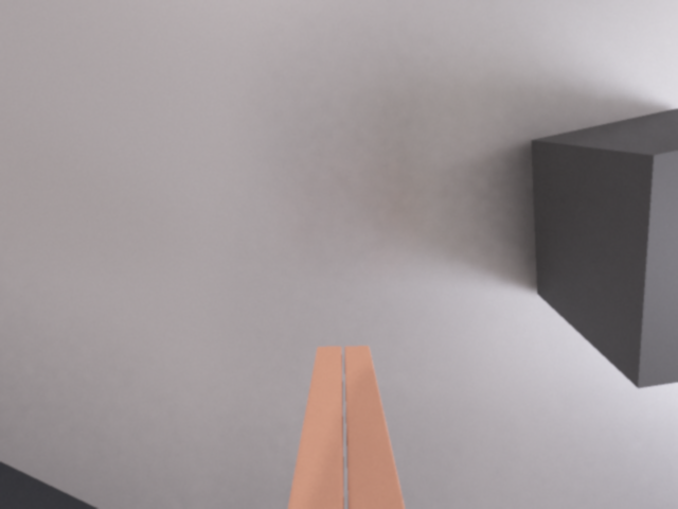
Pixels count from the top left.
how much farther is the surface at (426,253) compared to the block near (612,240)
I need it in centimeters. Answer: ~4.8 cm.
What's the as-the-crow-flies distance from the block near (612,240) to the surface at (541,181), in centimeters? Answer: ~3.7 cm.
If you measured from the camera, would the surface at (154,365) or the surface at (424,115) be closer? Answer: The surface at (424,115).
Taking depth into account, what's the distance between the surface at (341,100) and the surface at (154,365), in centimeters? Answer: ~13.5 cm.
Which one is more in the foreground, the surface at (541,181) or the surface at (459,353)? Answer: The surface at (541,181).
Could you work out the distance between the surface at (426,253) and the surface at (424,115), in centimeters? Answer: ~5.0 cm.
how far apart the surface at (459,353) and the surface at (177,429)
I need it in centimeters. Answer: ~13.4 cm.
Give the depth of the surface at (177,429) relative to the camera. I need it in centimeters. Answer: ~17.5 cm.
